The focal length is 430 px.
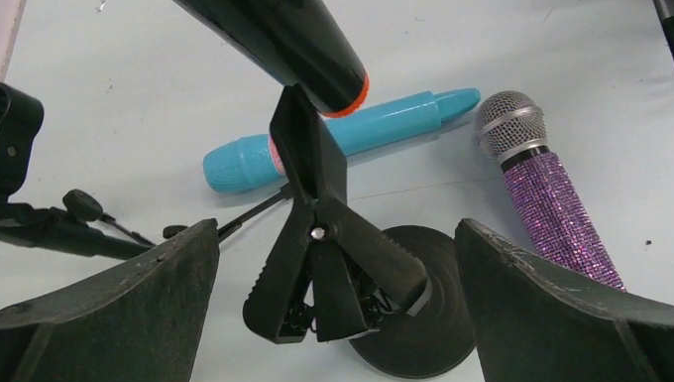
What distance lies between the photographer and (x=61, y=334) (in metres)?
0.067

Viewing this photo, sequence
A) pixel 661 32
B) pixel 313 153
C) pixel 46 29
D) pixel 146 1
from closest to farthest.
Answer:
pixel 313 153
pixel 661 32
pixel 146 1
pixel 46 29

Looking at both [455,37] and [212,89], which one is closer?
[455,37]

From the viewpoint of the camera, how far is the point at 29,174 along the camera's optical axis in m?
0.467

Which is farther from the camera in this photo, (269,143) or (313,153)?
(269,143)

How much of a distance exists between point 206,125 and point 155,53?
12.5 cm

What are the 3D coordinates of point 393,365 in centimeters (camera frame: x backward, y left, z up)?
(-30.6, -4.0, -12.3)

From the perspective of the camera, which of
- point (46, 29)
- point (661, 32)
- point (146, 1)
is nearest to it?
point (661, 32)

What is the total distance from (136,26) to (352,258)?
0.492 metres

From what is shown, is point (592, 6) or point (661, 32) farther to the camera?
point (592, 6)

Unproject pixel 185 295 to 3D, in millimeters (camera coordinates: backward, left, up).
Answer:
(-118, 41, -28)

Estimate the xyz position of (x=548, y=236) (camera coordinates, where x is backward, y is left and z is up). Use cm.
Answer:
(-28.4, -14.2, -3.0)

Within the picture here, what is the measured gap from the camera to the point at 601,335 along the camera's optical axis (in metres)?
0.066

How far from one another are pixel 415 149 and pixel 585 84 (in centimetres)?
14.5

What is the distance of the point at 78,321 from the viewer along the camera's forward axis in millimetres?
71

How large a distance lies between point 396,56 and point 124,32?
12.96 inches

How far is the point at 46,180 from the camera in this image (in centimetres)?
45.7

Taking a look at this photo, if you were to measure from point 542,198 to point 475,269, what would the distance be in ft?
0.624

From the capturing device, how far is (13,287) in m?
0.426

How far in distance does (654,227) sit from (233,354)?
328mm

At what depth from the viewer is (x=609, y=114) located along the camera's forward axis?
32.6 cm

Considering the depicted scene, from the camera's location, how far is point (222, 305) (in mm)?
363

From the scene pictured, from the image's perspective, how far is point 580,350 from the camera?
7.2 cm
